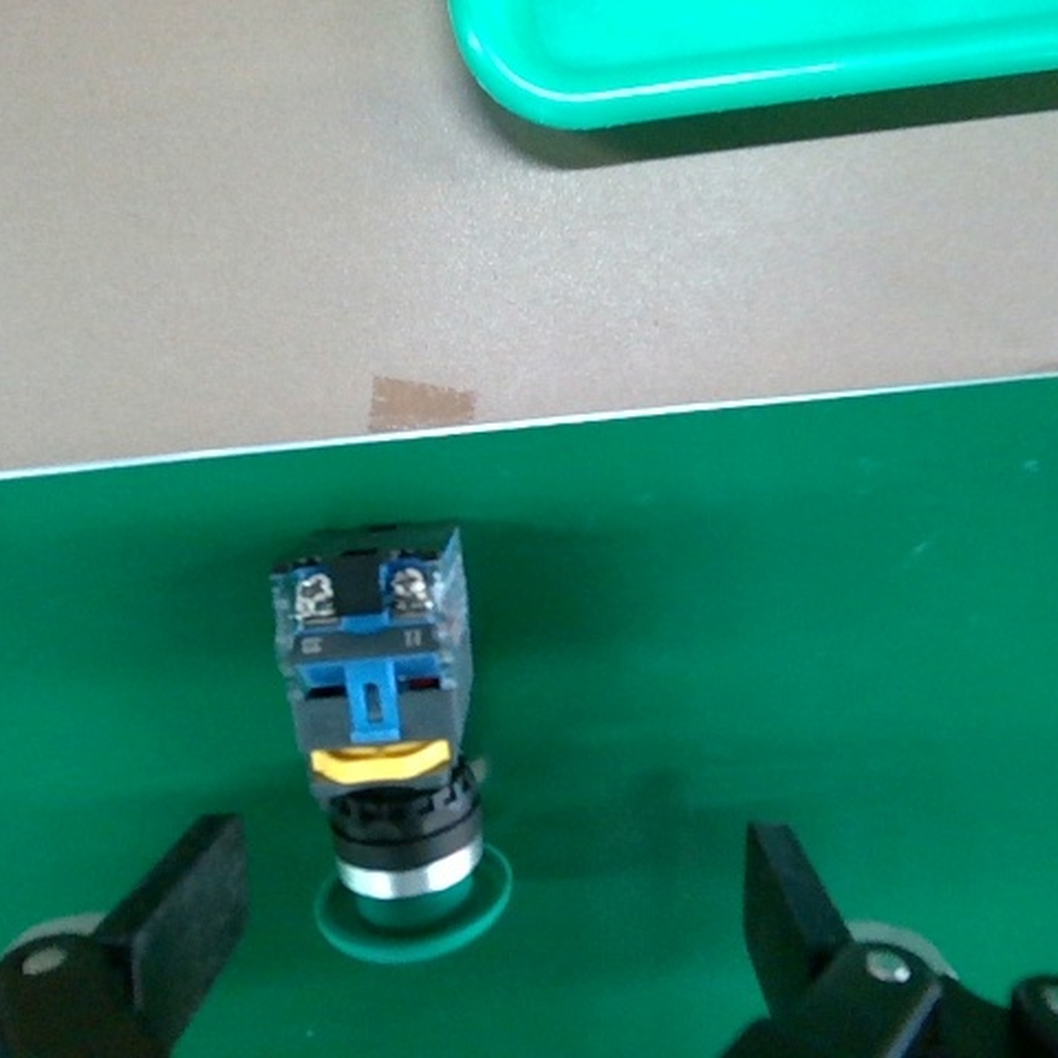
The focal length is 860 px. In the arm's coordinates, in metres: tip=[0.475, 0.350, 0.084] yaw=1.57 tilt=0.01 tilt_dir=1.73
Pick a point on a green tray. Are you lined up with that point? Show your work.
Green tray: at (569, 65)
Spot straight below the gripper: (506, 799)
Offset right in the image ≈ 0.018 m
Offset up in the image ≈ 0.175 m
Image right, in the arm's axes = (cos(yaw), sin(yaw)) = (cos(1.57), sin(1.57)) = (0.001, 1.000)
Image up, in the arm's axes = (-sin(yaw), cos(yaw)) = (-1.000, 0.001)
Move = offset right × image right + offset up × image up = 0.018 × (0.001, 1.000) + 0.175 × (-1.000, 0.001) = (-0.175, 0.018) m
Goal = tip + move = (0.475, 0.350) + (-0.175, 0.018) = (0.300, 0.368) m
Distance to move = √((-0.175)² + 0.018²) = 0.176 m
Lined up (within 0.02 m)? 0.176 ≥ 0.02, so no
